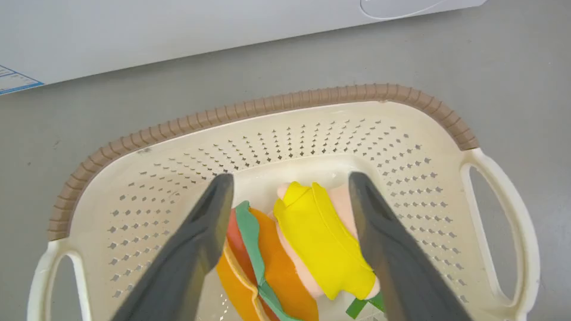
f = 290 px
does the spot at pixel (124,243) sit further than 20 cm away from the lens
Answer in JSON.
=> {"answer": true}
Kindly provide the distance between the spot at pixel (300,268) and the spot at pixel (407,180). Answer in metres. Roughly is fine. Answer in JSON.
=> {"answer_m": 0.14}
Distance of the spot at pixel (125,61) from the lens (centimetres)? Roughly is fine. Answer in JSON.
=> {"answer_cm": 34}
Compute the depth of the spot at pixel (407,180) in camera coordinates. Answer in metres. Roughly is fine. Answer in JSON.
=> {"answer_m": 0.29}
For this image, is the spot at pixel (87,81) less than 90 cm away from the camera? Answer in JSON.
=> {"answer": true}
